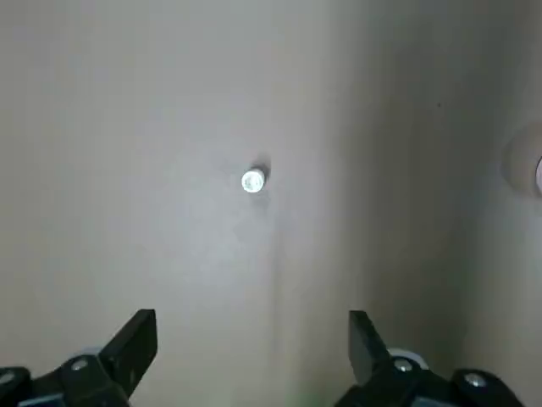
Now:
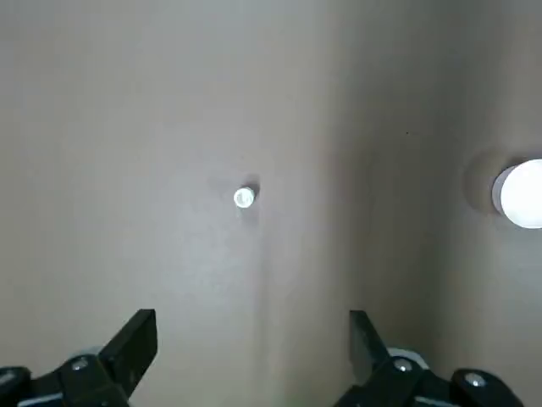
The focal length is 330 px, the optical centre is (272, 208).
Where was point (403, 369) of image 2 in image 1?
on the gripper
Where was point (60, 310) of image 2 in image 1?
[61, 300]
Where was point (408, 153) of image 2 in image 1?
[440, 128]
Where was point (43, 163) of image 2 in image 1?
[33, 144]
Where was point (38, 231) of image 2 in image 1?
[33, 218]
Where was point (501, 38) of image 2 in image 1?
out of view
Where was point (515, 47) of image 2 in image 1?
out of view
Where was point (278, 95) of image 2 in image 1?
[290, 62]
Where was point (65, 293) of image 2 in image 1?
[65, 283]
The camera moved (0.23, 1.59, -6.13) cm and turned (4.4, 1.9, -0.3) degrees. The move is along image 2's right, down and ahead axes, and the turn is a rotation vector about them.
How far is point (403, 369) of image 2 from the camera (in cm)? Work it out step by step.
Match in image 1: it moves with the camera, so can't triangulate
Estimated depth ≈ 9.4 cm
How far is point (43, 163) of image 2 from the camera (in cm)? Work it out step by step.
Match in image 1: (33, 144)
Lens distortion: small
Without the rotation = (33, 144) rotated by (-4.4, -1.9, 0.3) degrees = (19, 167)
Shift in x = 19 - 43 = -24 px
Pixels from centre = 19 - 272 = -253 px
Depth = (focal length × move right - pixels from centre × move ahead) / shift = (330 × 0.23 - (-253) × (-6.13)) / (-24) = (75.9 - 1550.89) / (-24) = -1474.99 / (-24) = 61.5 cm
